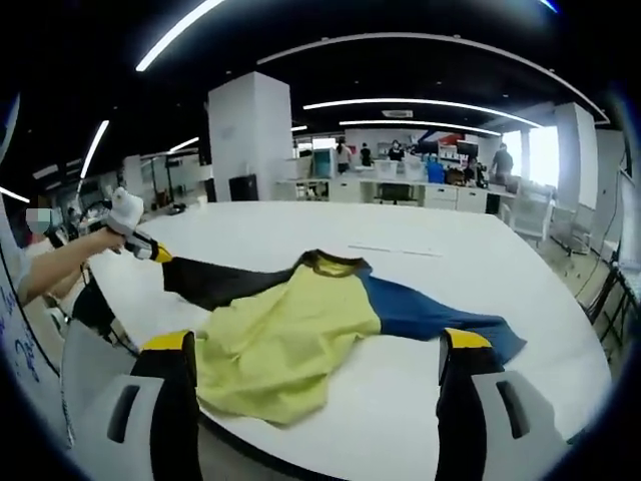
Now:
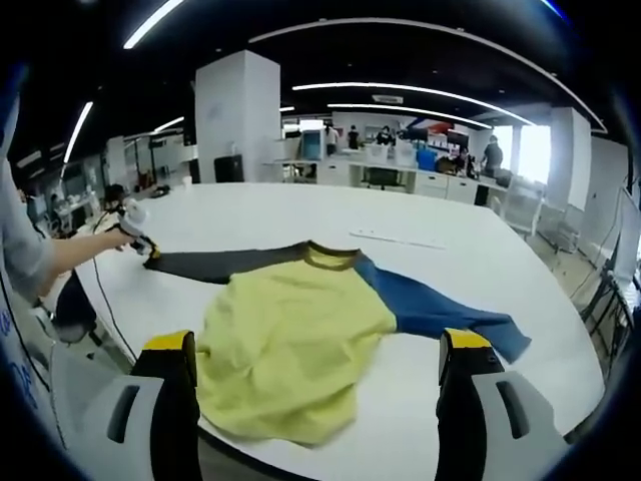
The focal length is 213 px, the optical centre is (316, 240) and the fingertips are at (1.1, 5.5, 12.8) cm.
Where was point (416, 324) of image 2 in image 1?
[400, 326]
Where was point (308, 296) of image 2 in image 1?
[307, 298]
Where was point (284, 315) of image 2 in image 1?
[281, 313]
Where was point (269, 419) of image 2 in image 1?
[248, 398]
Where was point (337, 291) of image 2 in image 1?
[334, 295]
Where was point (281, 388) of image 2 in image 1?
[263, 372]
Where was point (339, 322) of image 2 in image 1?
[329, 321]
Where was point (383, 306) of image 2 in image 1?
[371, 310]
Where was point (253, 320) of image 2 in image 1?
[250, 315]
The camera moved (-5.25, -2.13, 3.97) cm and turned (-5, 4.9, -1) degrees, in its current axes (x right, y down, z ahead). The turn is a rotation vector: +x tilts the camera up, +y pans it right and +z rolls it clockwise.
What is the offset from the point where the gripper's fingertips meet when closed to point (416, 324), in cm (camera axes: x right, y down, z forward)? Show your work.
Match in image 1: (400, 326)
Lens distortion: too large to triangulate
Estimated depth ~ 29.2 cm
Right of the camera ~ 15.8 cm
Down from the camera ~ 13.2 cm
From the fingertips = (right, down, depth) - fingertips = (15.8, 13.2, 29.2) - (1.1, 5.5, 12.8) = (14.7, 7.7, 16.4) cm
Between the fingers? no
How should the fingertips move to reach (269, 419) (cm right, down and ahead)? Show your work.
Match in image 1: (248, 398)
Lens distortion: too large to triangulate
Estimated depth ~ 16.3 cm
Right of the camera ~ -5.0 cm
Down from the camera ~ 19.1 cm
From the fingertips = (right, down, depth) - fingertips = (-5.0, 19.1, 16.3) - (1.1, 5.5, 12.8) = (-6.1, 13.6, 3.5) cm
Between the fingers? no
